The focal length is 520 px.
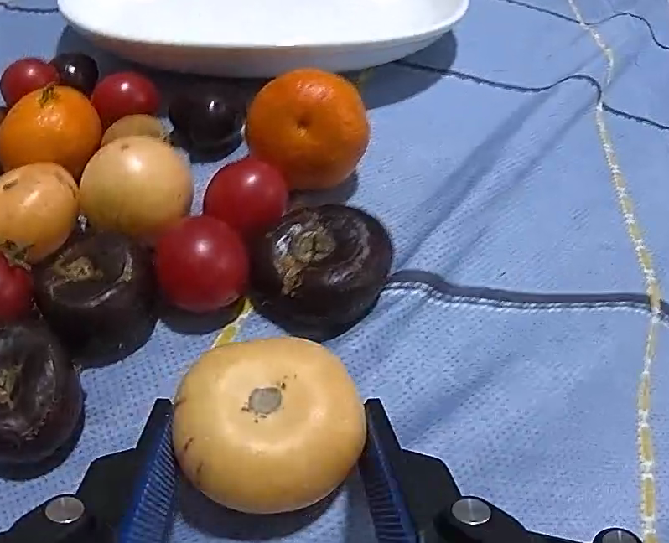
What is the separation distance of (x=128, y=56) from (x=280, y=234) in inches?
5.44

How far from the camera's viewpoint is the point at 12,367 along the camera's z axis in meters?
0.123

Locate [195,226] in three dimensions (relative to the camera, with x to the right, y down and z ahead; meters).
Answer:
(-0.043, -0.014, 0.156)

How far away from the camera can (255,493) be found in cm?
9.8

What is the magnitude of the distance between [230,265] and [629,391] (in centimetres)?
14.3

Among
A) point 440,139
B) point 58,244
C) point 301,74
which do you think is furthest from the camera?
point 440,139

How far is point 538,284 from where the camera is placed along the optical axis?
18.7 centimetres

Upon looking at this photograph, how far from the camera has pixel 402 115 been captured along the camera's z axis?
249mm

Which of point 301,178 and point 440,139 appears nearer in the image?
point 301,178

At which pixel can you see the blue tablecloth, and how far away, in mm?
(561, 214), 214 mm

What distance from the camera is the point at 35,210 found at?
15.2 centimetres

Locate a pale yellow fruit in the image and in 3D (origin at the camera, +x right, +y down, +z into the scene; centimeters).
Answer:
(269,424), at (-1.3, 3.1, 10.1)

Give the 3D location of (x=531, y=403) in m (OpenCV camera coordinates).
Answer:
(0.063, 0.041, 0.152)

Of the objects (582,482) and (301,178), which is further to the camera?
(301,178)

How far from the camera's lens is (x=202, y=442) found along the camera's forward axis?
0.323 feet

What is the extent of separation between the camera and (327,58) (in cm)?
22.0

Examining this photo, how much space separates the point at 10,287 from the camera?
0.137 m

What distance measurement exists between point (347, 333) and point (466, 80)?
7.50 inches

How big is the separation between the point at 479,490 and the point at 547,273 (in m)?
0.094
